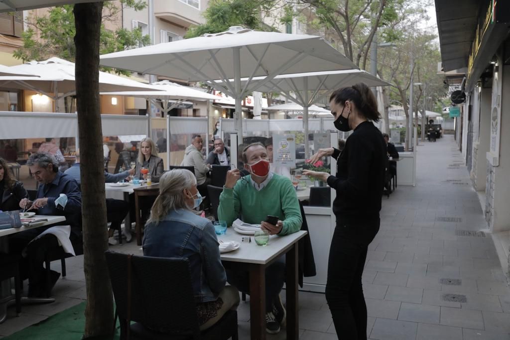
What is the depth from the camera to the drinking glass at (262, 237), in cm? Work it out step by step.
Opposite edges: (261, 229), (261, 246)
Physical size across the line of sight ≈ 13.0 cm
Apparent size = 246 - 229 = 17 px
Focal length ≈ 500 px
Depth = focal length × physical size / apparent size = 500 × 13.0 / 17 = 382.4 cm
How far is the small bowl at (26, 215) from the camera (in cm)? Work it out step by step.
Opposite edges: (20, 214), (35, 214)
Physical size across the line of sight ≈ 16.5 cm
Apparent size = 35 - 20 = 15 px
Depth = focal length × physical size / apparent size = 500 × 16.5 / 15 = 550.0 cm
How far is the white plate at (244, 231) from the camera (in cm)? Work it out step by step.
Opposite edges: (233, 229), (255, 232)
Physical size across the line of sight ≈ 18.1 cm
Apparent size = √((255 - 233)² + (232 - 229)²) = 22 px
Depth = focal length × physical size / apparent size = 500 × 18.1 / 22 = 411.4 cm
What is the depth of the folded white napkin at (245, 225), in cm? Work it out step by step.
Opposite edges: (232, 222), (260, 228)
Physical size across the line of sight ≈ 23.9 cm
Apparent size = √((260 - 232)² + (228 - 222)²) = 29 px
Depth = focal length × physical size / apparent size = 500 × 23.9 / 29 = 412.1 cm
